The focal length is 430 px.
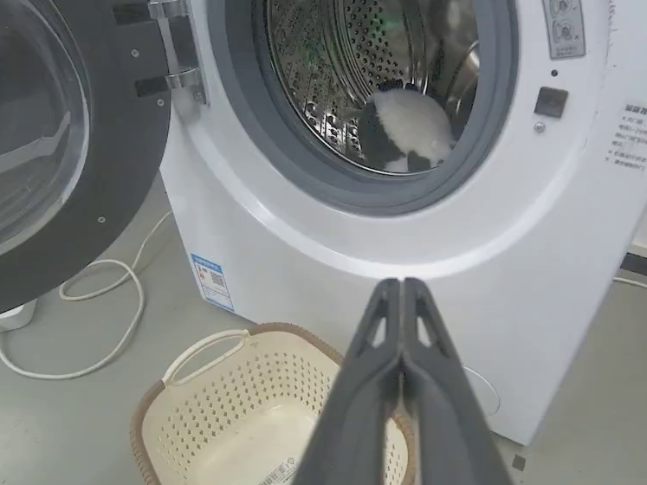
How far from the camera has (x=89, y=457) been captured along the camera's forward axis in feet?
2.033

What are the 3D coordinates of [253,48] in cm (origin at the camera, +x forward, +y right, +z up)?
(52.4, -8.0, 22.6)

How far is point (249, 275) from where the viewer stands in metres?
0.684

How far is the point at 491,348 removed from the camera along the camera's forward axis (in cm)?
47.2

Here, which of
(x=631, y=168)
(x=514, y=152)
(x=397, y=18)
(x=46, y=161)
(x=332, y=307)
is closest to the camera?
(x=631, y=168)

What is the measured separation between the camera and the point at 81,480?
0.595m

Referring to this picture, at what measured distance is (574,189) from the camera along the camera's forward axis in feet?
1.073

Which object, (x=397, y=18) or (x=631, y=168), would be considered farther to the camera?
(x=397, y=18)

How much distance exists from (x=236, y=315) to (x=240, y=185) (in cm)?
30.8

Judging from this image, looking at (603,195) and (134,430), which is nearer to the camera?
(603,195)

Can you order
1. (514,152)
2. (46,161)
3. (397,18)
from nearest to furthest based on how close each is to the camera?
(514,152), (46,161), (397,18)

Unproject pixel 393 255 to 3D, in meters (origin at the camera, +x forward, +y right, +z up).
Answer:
(0.505, 0.084, -0.015)

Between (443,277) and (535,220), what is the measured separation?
0.417 feet

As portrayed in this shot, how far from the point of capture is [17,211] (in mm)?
457

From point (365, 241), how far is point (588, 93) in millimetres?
290

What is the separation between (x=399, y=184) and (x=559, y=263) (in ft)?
0.617

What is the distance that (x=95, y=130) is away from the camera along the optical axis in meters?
0.481

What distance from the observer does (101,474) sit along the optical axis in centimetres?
59.9

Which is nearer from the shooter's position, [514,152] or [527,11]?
[527,11]

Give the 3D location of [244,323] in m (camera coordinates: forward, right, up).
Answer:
(0.793, -0.141, -0.147)

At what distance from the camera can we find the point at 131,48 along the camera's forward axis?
1.585 feet

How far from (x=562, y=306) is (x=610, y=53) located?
0.231m

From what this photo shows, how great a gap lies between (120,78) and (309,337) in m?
0.364
